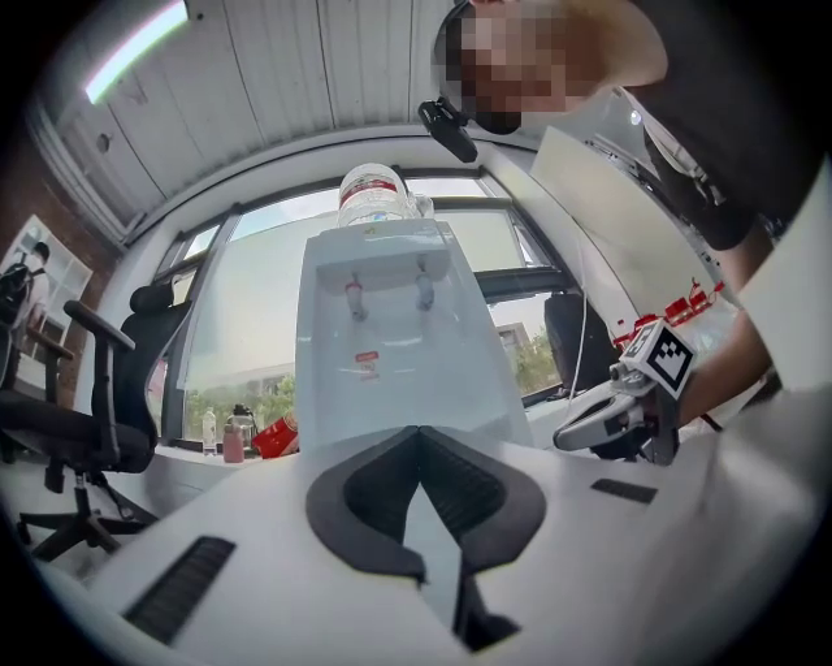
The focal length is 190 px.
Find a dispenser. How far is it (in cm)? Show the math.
Location: (390, 353)
Endpoints: (296, 334), (494, 330)
Span in pixels = √((494 - 296)² + (334 - 330)²) = 198 px
Actual span ≈ 29.0 cm
Distance from the camera = focal length · actual span / span in pixels = 190 · 29.0 / 198 = 27.8 cm
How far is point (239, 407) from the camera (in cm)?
61.4
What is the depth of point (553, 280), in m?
1.036
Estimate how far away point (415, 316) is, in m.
0.300
